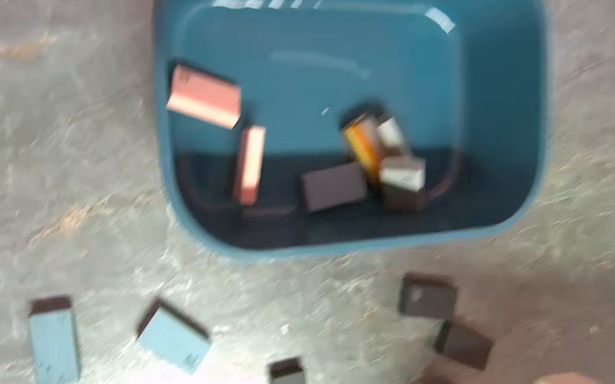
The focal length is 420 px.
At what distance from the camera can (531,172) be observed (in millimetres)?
304

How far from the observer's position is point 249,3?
0.901 ft

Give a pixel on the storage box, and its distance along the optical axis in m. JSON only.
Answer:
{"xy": [500, 83], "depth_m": 0.322}

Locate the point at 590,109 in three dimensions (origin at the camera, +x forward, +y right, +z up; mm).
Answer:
(410, 235, 66)

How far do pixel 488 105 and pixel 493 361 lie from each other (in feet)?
0.658

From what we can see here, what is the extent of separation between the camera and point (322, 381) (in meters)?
0.320

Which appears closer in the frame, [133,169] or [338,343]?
[133,169]

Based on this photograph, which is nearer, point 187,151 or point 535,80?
point 187,151

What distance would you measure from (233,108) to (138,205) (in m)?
0.085

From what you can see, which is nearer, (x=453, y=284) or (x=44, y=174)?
(x=44, y=174)

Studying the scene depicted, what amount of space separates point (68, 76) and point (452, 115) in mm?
277

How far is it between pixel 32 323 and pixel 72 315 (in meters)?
0.023

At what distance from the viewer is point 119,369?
259mm

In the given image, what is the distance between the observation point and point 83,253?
245mm

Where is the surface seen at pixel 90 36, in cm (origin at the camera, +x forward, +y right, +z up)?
(24.1, -13.5, 9.0)

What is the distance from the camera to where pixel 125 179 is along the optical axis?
25.4cm

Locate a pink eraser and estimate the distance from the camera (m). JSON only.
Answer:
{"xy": [204, 95], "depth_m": 0.254}

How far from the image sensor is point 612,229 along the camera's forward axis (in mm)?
429

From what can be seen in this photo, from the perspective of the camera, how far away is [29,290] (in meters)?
0.233
